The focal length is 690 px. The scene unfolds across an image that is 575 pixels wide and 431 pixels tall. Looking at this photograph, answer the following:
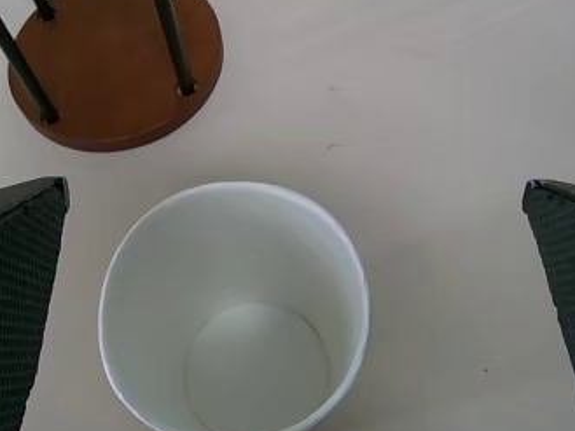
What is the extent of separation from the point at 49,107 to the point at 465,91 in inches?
7.29

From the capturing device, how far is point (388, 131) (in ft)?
1.006

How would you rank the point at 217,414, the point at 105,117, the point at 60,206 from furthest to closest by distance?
the point at 105,117, the point at 217,414, the point at 60,206

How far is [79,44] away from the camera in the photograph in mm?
326

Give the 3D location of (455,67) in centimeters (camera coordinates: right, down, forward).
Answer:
(7.6, -6.8, 31.8)

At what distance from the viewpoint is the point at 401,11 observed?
0.334 meters

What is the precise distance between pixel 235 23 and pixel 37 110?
106 mm

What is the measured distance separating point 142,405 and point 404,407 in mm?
117

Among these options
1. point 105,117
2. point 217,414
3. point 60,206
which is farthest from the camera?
point 105,117

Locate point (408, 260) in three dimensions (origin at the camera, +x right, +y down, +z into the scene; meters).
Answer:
(0.047, 0.017, 0.281)

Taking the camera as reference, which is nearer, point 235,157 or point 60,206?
point 60,206

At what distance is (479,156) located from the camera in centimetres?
29.8

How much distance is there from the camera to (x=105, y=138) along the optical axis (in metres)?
0.303

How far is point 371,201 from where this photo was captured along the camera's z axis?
0.964ft

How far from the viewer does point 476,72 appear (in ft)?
1.036

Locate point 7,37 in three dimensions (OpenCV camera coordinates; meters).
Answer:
(-0.108, -0.069, 0.253)

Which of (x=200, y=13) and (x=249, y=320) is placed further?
(x=200, y=13)

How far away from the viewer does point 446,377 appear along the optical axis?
0.261 m

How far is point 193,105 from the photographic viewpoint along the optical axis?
1.021 ft

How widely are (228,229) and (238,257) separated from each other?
0.018m

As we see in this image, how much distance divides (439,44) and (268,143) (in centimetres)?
9.4

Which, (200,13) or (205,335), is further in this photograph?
(200,13)

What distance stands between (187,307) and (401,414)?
0.085 m
